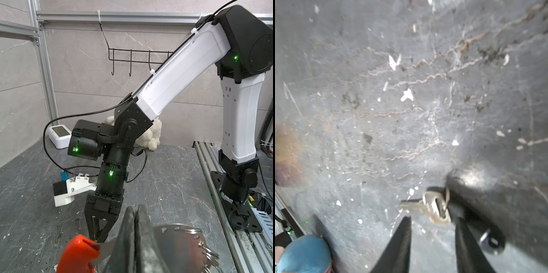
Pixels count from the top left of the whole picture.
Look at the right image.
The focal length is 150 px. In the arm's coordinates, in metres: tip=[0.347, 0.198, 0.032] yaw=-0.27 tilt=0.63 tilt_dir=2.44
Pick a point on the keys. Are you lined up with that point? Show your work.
Keys: pixel (433, 206)
Going straight down, the gripper lands at: (445, 207)
Error right in the image: about -0.010 m
Error up in the image: about -0.003 m
Image right, in the arm's axes = (cos(yaw), sin(yaw)) = (cos(-0.27), sin(-0.27)) = (0.964, -0.267)
Image up, in the arm's axes = (-sin(yaw), cos(yaw)) = (0.267, 0.964)
Move = error right * image right + error up * image up = -0.010 * (0.964, -0.267) + (-0.003) * (0.267, 0.964) = (-0.010, 0.000) m
Target = tip + move = (0.347, 0.198) + (-0.010, 0.000) = (0.337, 0.198) m
Distance to move = sqrt((-0.010)^2 + 0.000^2) = 0.010 m
Lined up (within 0.02 m)? 0.010 < 0.02, so yes
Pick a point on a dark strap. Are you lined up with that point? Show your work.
Dark strap: pixel (481, 224)
Going straight down, the gripper lands at: (445, 207)
Error right in the image: about 0.026 m
Error up in the image: about -0.002 m
Image right, in the arm's axes = (cos(yaw), sin(yaw)) = (cos(-0.27), sin(-0.27)) = (0.964, -0.267)
Image up, in the arm's axes = (-sin(yaw), cos(yaw)) = (0.267, 0.964)
Move = error right * image right + error up * image up = 0.026 * (0.964, -0.267) + (-0.002) * (0.267, 0.964) = (0.025, -0.009) m
Target = tip + move = (0.347, 0.198) + (0.025, -0.009) = (0.372, 0.189) m
Distance to move = sqrt(0.025^2 + (-0.009)^2) = 0.027 m
Lined up (within 0.02 m)? 0.027 >= 0.02, so no
